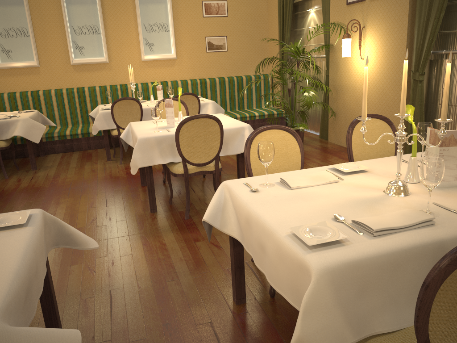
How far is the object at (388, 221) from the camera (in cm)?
152.7
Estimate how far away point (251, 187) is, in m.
2.04
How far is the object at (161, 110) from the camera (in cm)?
440.5
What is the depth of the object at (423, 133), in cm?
229.6
